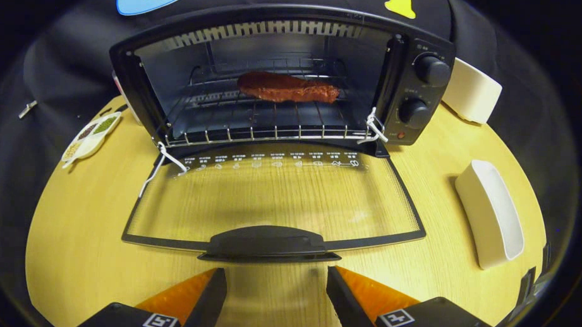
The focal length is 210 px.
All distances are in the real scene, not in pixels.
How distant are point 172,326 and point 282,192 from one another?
0.561ft

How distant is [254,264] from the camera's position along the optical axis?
15.5cm

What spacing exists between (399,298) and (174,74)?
32.9 centimetres

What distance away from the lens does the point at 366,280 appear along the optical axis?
4.23 inches

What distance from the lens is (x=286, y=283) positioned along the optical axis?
14.3cm

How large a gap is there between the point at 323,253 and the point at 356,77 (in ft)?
0.796

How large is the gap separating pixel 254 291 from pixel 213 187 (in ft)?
0.434

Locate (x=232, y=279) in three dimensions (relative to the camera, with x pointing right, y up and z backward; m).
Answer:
(-0.049, -0.112, -0.143)

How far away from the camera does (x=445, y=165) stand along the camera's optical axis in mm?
250

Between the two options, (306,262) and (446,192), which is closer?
(306,262)

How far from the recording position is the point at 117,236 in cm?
16.1

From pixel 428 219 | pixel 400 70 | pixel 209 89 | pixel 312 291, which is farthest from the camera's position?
pixel 209 89

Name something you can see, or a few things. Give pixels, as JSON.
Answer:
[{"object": "open toaster oven", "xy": [280, 80]}]

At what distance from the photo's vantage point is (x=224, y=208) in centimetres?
19.4

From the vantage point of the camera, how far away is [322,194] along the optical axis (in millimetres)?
207

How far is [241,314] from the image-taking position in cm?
12.1

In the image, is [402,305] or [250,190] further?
[250,190]

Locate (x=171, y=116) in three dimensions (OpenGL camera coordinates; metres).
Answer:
(-0.141, 0.070, -0.215)
